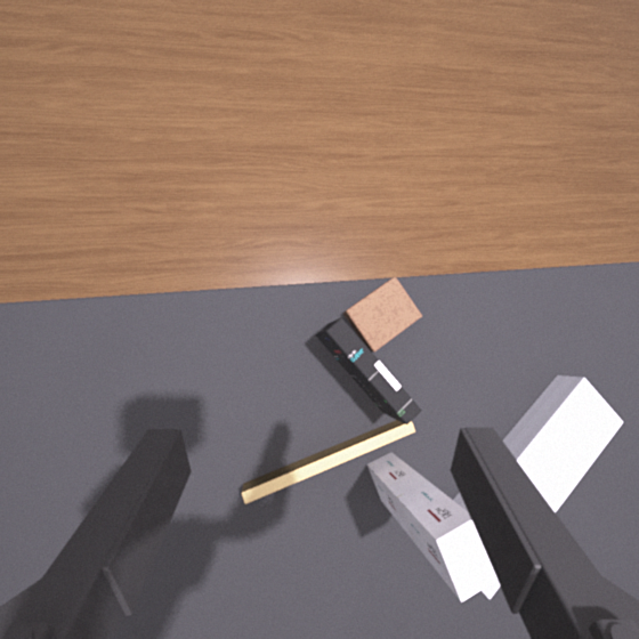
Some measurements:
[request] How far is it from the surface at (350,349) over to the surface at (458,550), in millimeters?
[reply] 146 mm
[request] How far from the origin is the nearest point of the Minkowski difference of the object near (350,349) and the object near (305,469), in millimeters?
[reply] 12 mm
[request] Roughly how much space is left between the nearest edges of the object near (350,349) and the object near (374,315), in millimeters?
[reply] 13 mm
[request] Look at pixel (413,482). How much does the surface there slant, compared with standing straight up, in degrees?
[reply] 0°
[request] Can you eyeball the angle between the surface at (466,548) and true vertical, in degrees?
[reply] 90°
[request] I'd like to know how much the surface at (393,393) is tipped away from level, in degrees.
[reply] 0°
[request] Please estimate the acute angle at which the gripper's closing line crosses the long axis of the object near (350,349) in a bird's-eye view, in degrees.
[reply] 49°
